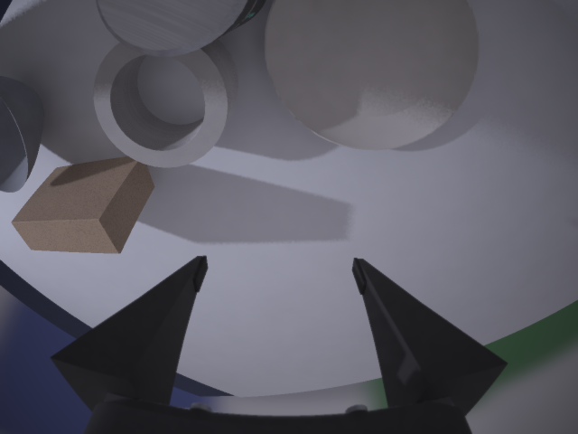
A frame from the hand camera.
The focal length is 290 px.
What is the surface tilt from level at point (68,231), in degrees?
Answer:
0°
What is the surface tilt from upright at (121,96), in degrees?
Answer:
0°
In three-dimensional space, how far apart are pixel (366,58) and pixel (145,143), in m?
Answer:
0.186 meters
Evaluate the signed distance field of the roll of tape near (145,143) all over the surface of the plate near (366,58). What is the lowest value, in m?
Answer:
0.026 meters
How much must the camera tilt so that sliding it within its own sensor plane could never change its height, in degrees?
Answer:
43°
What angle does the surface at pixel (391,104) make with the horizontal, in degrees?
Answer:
0°
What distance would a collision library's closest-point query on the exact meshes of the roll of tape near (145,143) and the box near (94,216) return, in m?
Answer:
0.030 meters
